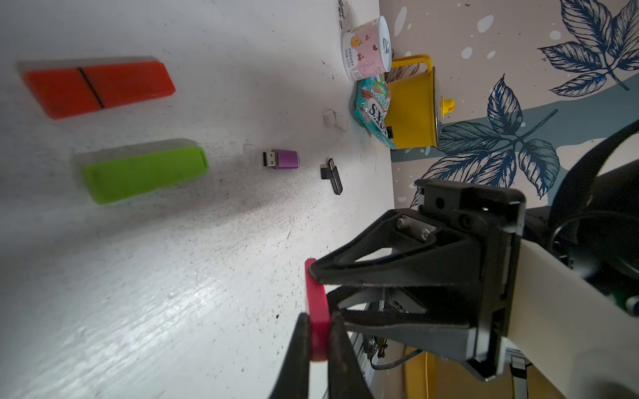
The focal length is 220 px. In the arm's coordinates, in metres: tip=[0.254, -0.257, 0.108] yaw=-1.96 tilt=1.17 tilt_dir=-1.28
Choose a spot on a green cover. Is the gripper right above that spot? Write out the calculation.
Green cover: pixel (118, 179)
Spot straight below the gripper: (186, 292)
Gap right in the image ≈ -0.044 m
Gap up in the image ≈ 0.059 m
Image right, in the arm's axes = (cos(yaw), sin(yaw)) = (cos(-1.96), sin(-1.96)) = (-0.379, -0.925)
Image up, in the arm's axes = (-sin(yaw), cos(yaw)) = (0.925, -0.379)
Move = gap right · image right + gap up · image up = -0.044 · (-0.379, -0.925) + 0.059 · (0.925, -0.379) = (0.071, 0.018) m
New position = tip + move = (0.254, -0.257) + (0.071, 0.018) = (0.325, -0.239) m
Distance to move = √(0.071² + 0.018²) = 0.073 m
Lined up (within 0.02 m)? 0.073 ≥ 0.02, so no
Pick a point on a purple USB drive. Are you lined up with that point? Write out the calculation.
Purple USB drive: pixel (278, 158)
Spot straight below the gripper: (186, 292)
Gap right in the image ≈ 0.070 m
Gap up in the image ≈ 0.098 m
Image right, in the arm's axes = (cos(yaw), sin(yaw)) = (cos(-1.96), sin(-1.96)) = (-0.379, -0.925)
Image up, in the arm's axes = (-sin(yaw), cos(yaw)) = (0.925, -0.379)
Move = gap right · image right + gap up · image up = 0.070 · (-0.379, -0.925) + 0.098 · (0.925, -0.379) = (0.064, -0.102) m
New position = tip + move = (0.254, -0.257) + (0.064, -0.102) = (0.318, -0.359) m
Distance to move = √(0.064² + (-0.102)²) = 0.120 m
Lined up (within 0.02 m)? 0.120 ≥ 0.02, so no
